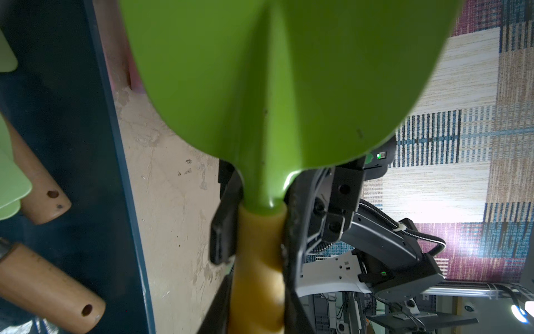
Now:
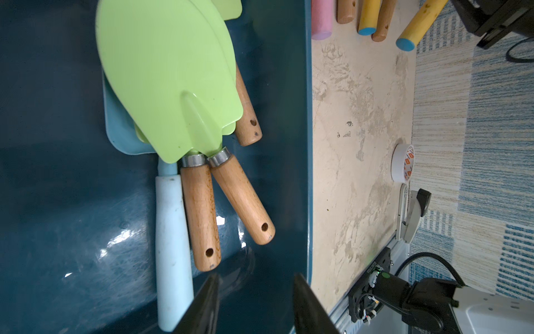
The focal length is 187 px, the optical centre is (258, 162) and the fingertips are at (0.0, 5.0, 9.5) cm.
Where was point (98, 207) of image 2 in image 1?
out of view
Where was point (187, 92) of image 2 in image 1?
out of view
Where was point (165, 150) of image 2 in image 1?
out of view
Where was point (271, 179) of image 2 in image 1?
[94, 248]
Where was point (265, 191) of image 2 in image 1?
[87, 264]
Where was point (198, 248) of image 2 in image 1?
out of view
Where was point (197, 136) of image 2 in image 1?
out of view
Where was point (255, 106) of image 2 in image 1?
[55, 172]
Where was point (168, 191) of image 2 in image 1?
out of view
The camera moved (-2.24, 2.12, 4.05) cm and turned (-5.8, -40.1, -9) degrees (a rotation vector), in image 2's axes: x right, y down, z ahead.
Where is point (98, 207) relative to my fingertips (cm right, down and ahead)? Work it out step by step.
In image 1: out of view, so can't triangulate
Depth by eye ≈ 12.5 cm
Right of the camera ≈ -10.7 cm
Down from the camera ≈ 2.8 cm
Offset = (right, down, depth) - fingertips = (-10.7, 2.8, 12.5) - (0.0, 5.0, 9.5) = (-10.7, -2.2, 3.0) cm
Would closing now pinch that exact spot? no
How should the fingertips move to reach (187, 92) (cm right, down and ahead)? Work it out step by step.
In image 1: out of view, so can't triangulate
Depth by eye ≈ 12.0 cm
Right of the camera ≈ -4.6 cm
Down from the camera ≈ -4.2 cm
Offset = (right, down, depth) - fingertips = (-4.6, -4.2, 12.0) - (0.0, 5.0, 9.5) = (-4.6, -9.2, 2.5) cm
Would closing now pinch that exact spot? no
